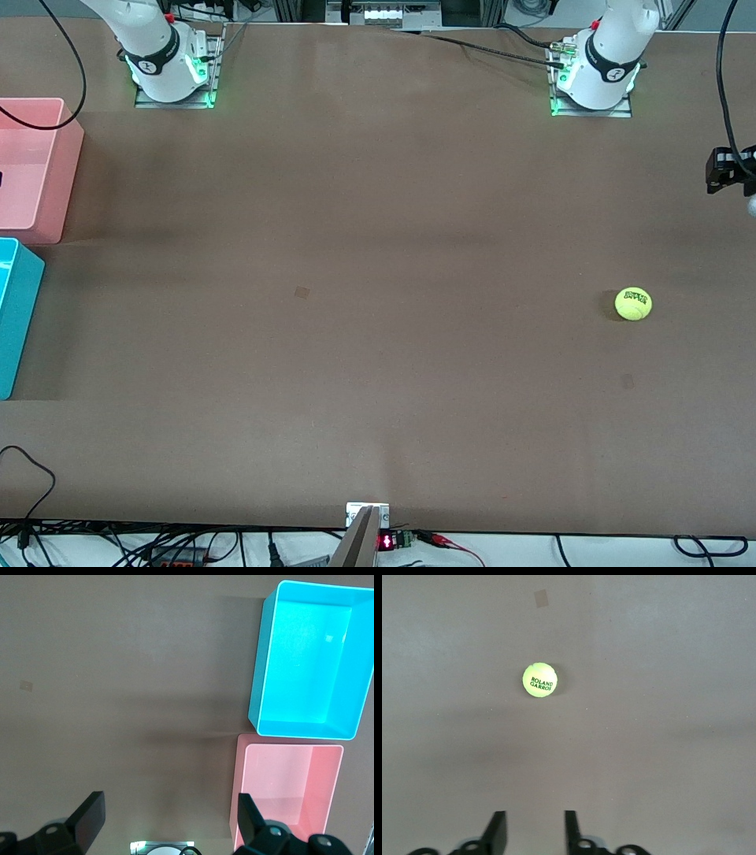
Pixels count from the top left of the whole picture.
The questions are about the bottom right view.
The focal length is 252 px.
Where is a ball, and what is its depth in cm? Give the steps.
Position in the image: (539, 679)
Opposite edges: (521, 679), (557, 679)
Size in the image = 557 - 521 = 36 px
True size ~ 6.9 cm
Distance from the camera = focal length * true size / size in the image = 252 * 6.9 / 36 = 48.3 cm
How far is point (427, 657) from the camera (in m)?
0.54
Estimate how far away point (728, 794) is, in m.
0.59
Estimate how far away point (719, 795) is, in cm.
58.9
